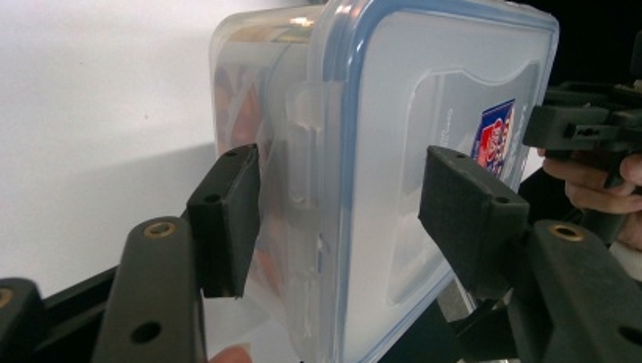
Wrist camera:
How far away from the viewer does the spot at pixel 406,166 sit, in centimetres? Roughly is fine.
12 cm
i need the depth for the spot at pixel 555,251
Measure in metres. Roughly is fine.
0.06 m
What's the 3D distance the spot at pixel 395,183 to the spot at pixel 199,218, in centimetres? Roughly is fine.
6 cm
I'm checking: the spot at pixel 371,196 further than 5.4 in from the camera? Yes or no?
no
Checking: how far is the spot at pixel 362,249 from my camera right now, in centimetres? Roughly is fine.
11 cm
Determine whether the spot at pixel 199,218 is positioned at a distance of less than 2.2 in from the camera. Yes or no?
no
